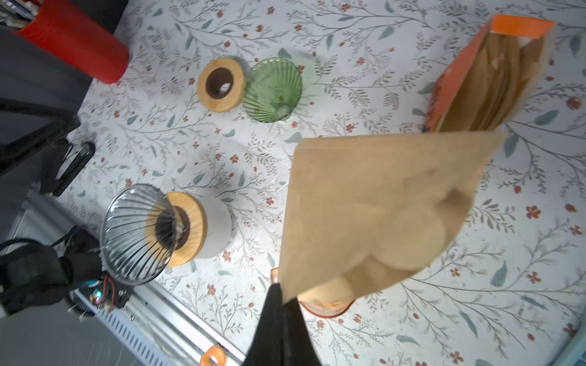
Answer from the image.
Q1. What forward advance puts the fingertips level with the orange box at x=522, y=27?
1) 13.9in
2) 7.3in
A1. 2

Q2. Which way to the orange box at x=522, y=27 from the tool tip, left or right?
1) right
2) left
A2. 1

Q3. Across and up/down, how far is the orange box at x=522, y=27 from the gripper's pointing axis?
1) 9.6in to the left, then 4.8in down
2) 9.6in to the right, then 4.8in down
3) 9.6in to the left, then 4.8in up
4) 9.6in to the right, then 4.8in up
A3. 4

